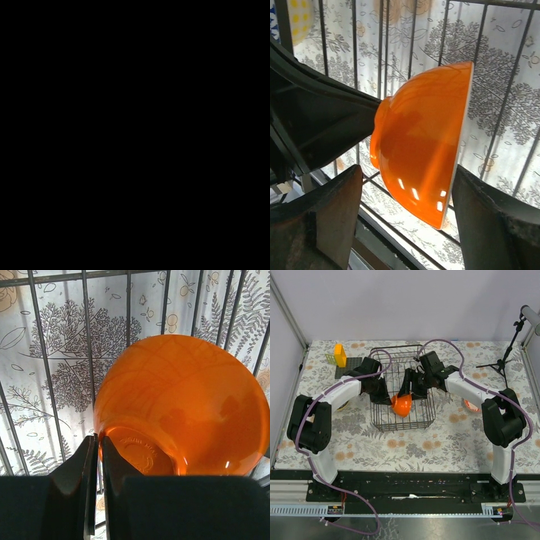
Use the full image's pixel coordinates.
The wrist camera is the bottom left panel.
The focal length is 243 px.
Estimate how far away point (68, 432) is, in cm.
21.6
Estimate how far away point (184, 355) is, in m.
0.129
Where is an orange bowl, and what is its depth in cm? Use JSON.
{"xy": [188, 405], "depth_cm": 12.3}
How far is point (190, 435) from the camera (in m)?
0.122
